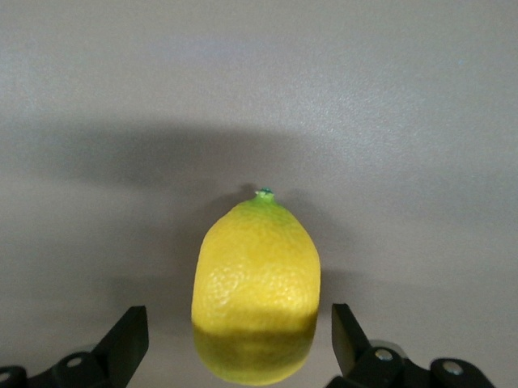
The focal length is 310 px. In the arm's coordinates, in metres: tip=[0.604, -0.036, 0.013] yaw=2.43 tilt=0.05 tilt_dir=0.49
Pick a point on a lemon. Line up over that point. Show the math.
Lemon: pixel (256, 294)
Going straight down, the gripper lands at: (240, 309)
Error right in the image ≈ 0.010 m
Error up in the image ≈ 0.030 m
Image right, in the arm's axes = (cos(yaw), sin(yaw)) = (cos(2.43), sin(2.43)) = (-0.757, 0.653)
Image up, in the arm's axes = (-sin(yaw), cos(yaw)) = (-0.653, -0.757)
Move = error right · image right + error up · image up = 0.010 · (-0.757, 0.653) + 0.030 · (-0.653, -0.757) = (-0.027, -0.016) m
Goal = tip + move = (0.604, -0.036) + (-0.027, -0.016) = (0.577, -0.052) m
Length of the move = √((-0.027)² + (-0.016)²) = 0.031 m
Lined up before moving (within 0.02 m)? 0.031 ≥ 0.02, so no
